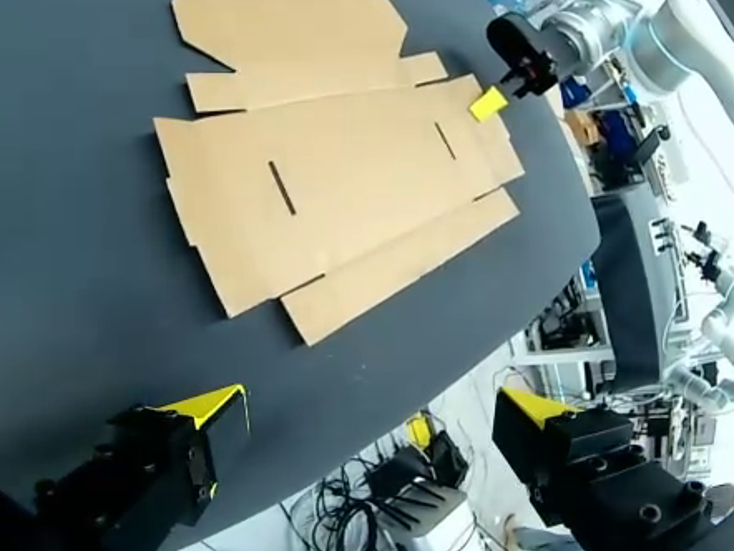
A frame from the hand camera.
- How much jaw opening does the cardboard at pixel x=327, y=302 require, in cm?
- Approximately 3.7 centimeters
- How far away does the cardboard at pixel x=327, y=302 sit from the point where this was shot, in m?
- Approximately 0.240 meters
